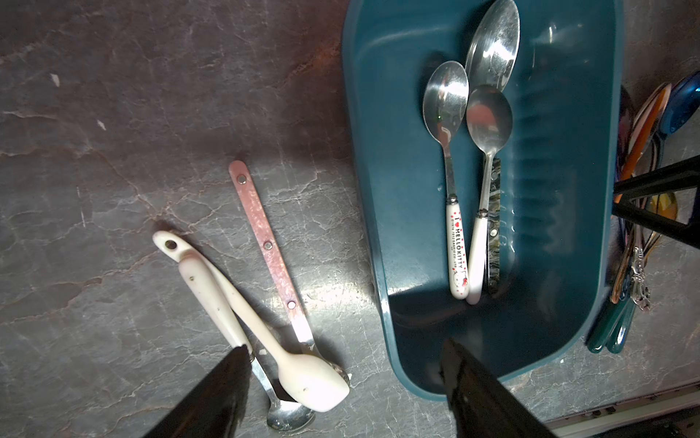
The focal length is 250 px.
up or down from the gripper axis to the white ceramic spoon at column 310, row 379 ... down
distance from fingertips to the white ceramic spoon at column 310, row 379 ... 11.1 centimeters
